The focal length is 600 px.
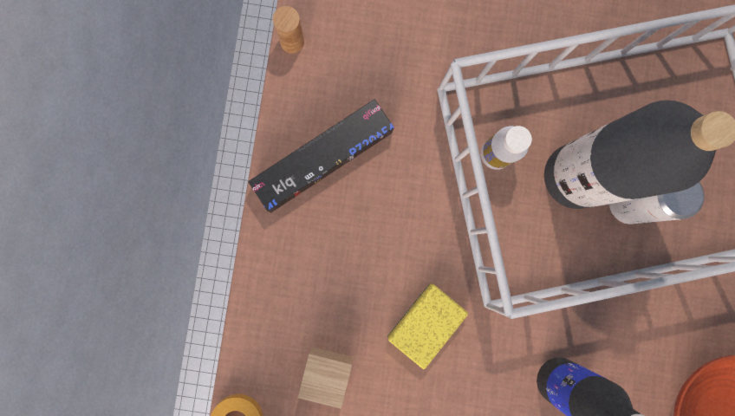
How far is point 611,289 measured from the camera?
2.216ft

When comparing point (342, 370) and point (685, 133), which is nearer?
point (685, 133)

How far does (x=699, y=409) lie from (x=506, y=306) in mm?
333

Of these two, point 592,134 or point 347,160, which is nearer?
point 592,134

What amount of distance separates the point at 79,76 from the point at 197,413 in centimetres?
111.3

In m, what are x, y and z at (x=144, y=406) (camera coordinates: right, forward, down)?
(-0.514, 1.389, 0.458)

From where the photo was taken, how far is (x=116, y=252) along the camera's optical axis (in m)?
1.08

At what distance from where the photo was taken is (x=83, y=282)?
3.173ft

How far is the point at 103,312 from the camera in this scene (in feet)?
3.50

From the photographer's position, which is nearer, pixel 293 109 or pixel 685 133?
pixel 685 133

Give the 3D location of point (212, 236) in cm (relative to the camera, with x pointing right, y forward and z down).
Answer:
(-43.7, 170.2, 8.0)

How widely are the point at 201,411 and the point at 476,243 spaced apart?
3.907 ft

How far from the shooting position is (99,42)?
89.7cm

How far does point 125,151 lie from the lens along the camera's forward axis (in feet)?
3.46

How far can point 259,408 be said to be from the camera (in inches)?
30.00

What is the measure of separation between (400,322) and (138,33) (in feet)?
2.22

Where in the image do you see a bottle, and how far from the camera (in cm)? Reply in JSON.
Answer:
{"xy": [638, 156], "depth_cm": 55.5}

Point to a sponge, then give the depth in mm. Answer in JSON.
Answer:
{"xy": [427, 326], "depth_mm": 754}

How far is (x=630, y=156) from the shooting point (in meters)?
0.56

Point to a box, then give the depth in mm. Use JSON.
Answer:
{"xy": [321, 156], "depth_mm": 753}
